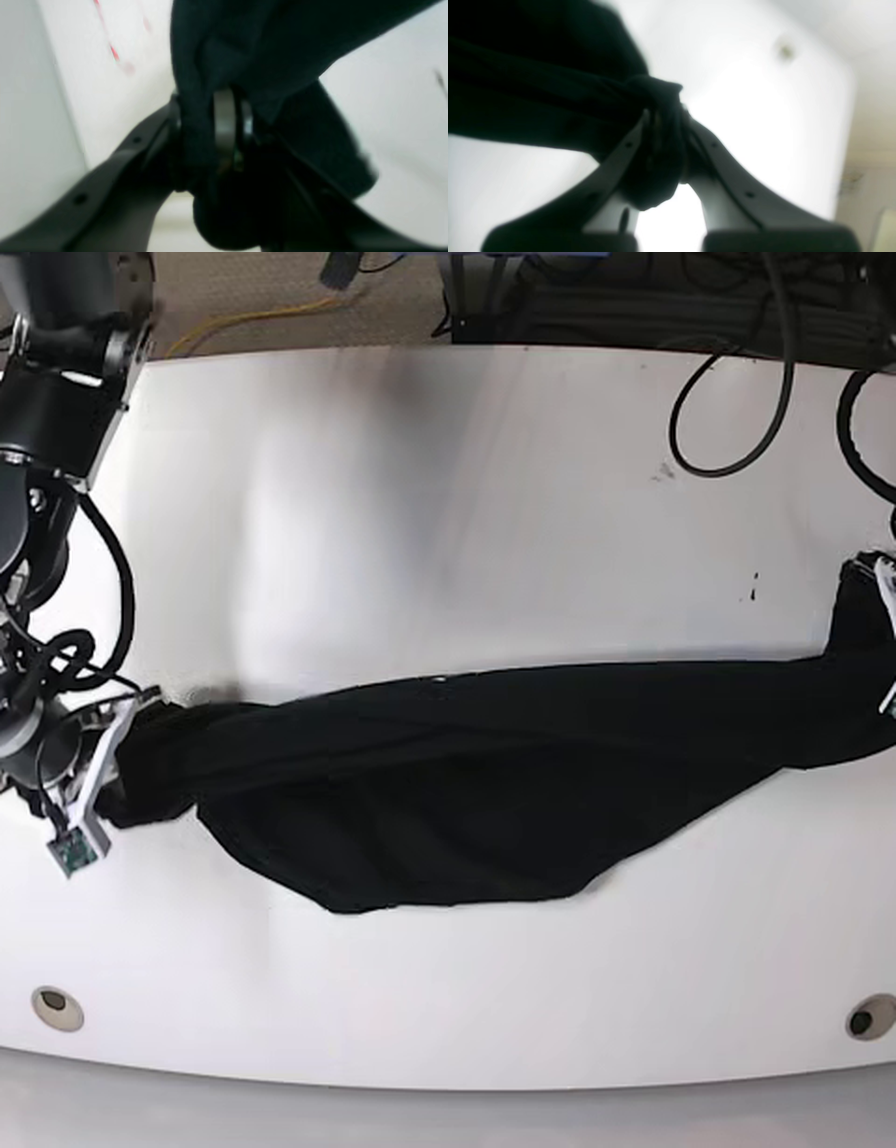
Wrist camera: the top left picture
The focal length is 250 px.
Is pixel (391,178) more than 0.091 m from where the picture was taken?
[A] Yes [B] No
[A] Yes

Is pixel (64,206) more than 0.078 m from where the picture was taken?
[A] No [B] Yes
[A] No

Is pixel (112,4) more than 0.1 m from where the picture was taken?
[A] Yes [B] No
[A] Yes

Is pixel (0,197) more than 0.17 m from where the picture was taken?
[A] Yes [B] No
[A] Yes

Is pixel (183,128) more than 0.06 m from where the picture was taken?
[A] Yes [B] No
[A] Yes

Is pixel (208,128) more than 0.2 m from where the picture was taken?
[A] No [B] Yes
[A] No

